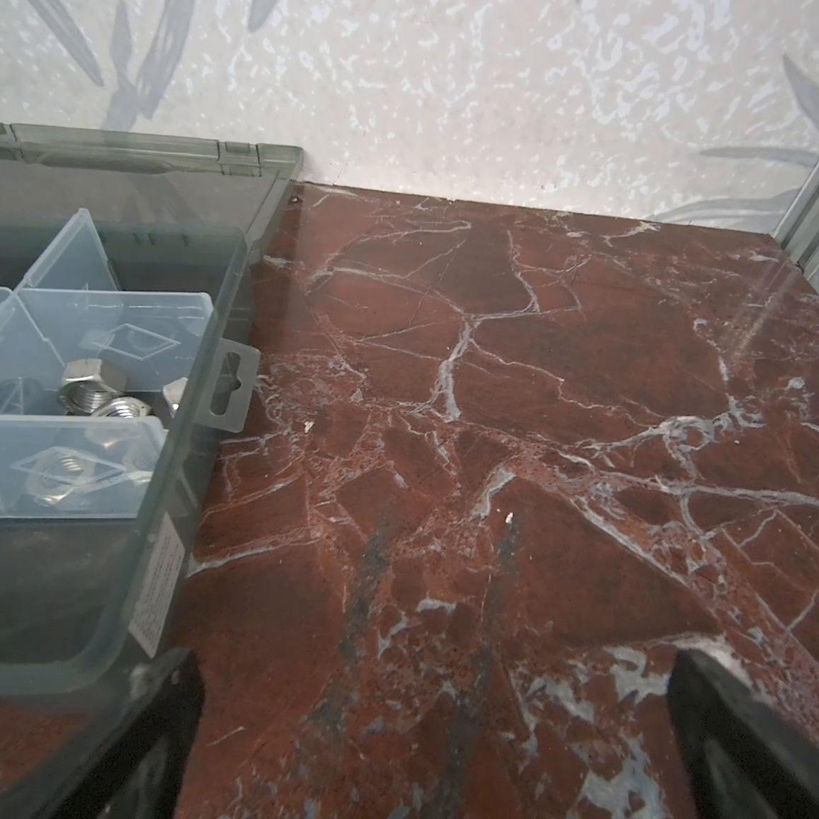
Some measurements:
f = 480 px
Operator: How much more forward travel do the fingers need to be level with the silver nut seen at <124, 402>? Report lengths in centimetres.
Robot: 12.4 cm.
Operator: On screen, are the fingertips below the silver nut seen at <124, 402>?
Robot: Yes.
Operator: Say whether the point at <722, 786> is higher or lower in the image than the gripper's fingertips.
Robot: Lower.
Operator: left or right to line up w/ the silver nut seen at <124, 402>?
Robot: Left.
